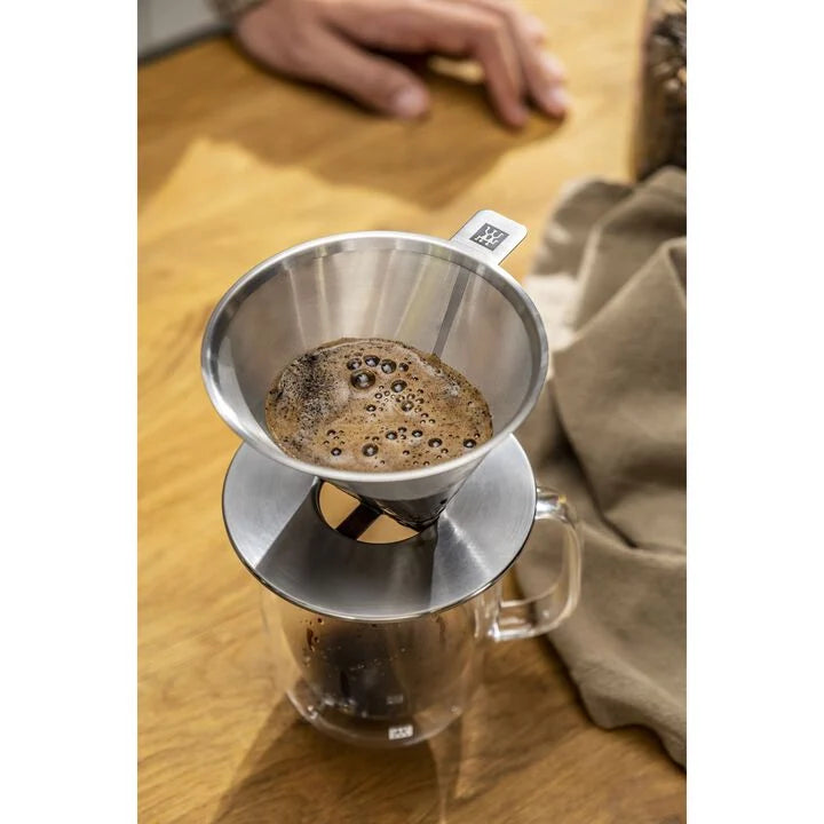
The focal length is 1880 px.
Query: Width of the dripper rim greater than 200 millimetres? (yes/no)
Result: no
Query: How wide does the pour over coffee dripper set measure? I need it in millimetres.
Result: 125 millimetres
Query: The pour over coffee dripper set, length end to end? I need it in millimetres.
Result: 189 millimetres
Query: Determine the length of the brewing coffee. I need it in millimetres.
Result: 82 millimetres
